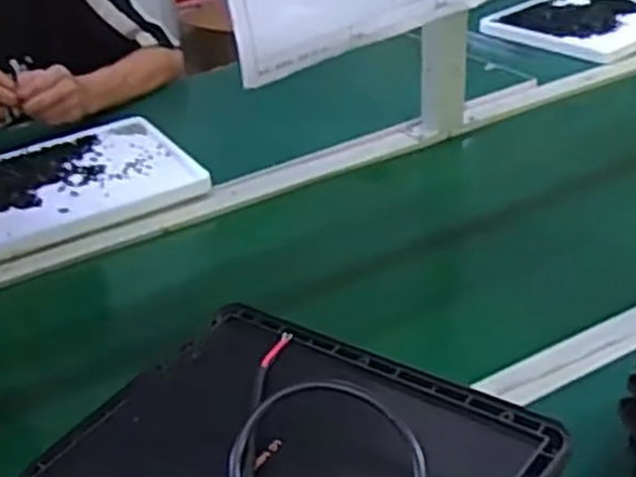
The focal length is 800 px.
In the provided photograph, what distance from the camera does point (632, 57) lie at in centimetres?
131.8

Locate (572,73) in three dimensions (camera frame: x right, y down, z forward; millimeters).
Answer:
(390, -252, 1278)

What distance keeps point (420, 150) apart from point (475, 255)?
16.5 cm

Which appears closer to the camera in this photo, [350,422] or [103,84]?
[350,422]

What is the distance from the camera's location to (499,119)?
1197mm

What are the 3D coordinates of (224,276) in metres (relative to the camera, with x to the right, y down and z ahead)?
(-0.116, 0.047, 0.987)

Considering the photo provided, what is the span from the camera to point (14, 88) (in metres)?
1.13

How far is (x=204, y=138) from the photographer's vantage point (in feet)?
3.67

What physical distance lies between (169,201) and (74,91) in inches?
13.12

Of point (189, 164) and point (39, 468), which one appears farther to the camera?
point (189, 164)

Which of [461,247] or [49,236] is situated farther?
[461,247]

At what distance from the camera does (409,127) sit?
1.15 metres

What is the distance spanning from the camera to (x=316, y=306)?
41.09 inches

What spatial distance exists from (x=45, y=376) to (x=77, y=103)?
530mm

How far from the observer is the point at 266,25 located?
0.44m

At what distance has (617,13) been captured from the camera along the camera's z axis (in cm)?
149.5

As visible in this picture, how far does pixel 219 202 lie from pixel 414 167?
0.29 m

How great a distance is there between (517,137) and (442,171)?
138mm

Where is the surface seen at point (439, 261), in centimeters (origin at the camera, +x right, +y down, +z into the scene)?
(16.5, 3.2, 110.4)

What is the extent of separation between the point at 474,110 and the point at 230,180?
1.267ft

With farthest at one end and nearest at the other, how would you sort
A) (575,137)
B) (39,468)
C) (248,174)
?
(575,137) → (248,174) → (39,468)

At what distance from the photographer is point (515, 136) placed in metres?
1.20

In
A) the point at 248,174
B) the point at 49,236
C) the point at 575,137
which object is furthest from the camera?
the point at 575,137
